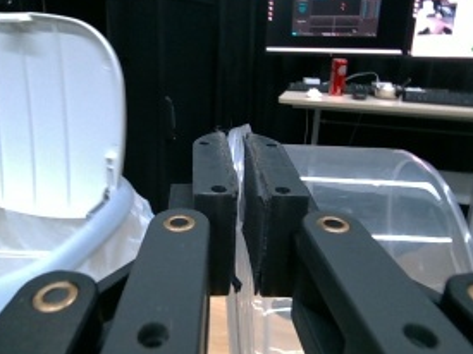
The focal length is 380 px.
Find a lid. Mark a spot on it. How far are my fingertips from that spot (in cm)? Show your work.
Where the fingertips would meet: pixel (233, 174), depth ~ 11.2 cm
Lid: pixel (28, 79), depth ~ 27.8 cm
Ahead = object depth - fingertip depth = 27.8 - 11.2 = 16.6 cm
Right of the fingertips ~ -14.0 cm
Down from the fingertips ~ -6.1 cm
Distance = sqrt(ahead**2 + right**2 + down**2) = sqrt(16.6**2 + (-14.0)**2 + (-6.1)**2) = 22.6 cm
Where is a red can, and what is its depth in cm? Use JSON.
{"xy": [337, 79], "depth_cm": 148.3}
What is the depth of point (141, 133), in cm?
166.3
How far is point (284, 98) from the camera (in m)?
1.47
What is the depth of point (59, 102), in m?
0.27
